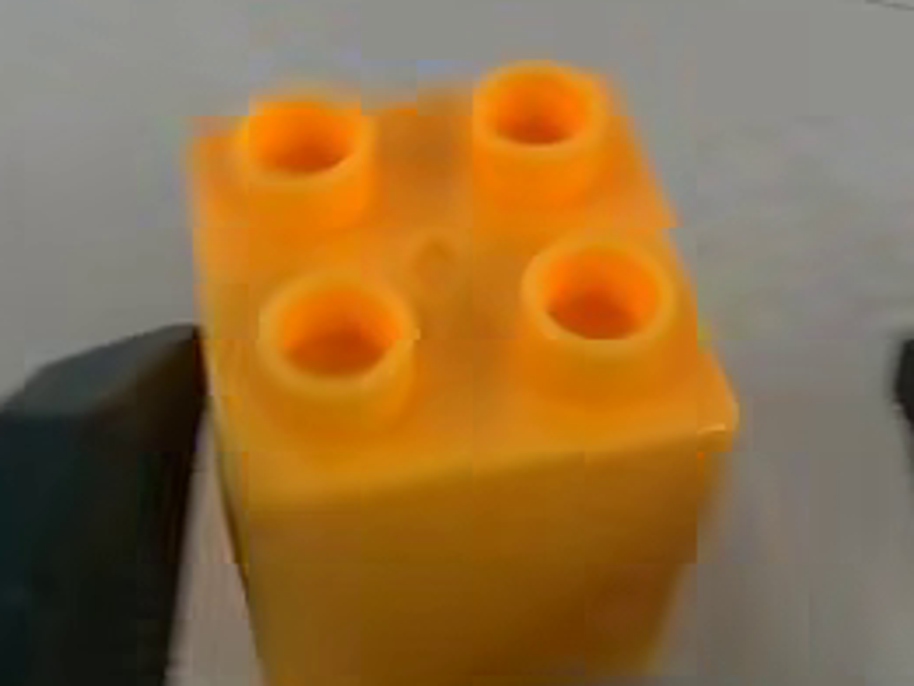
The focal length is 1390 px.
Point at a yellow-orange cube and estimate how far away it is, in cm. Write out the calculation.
Location: (453, 390)
Edges: (213, 429), (707, 347)
Size in the image = √((707 - 213)² + (429 - 347)²) = 501 px
True size ≈ 3.1 cm
Distance from the camera = focal length · true size / size in the image = 1390 · 3.1 / 501 = 8.6 cm
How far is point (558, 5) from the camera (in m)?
0.16
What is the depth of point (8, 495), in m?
0.07
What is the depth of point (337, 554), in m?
0.09
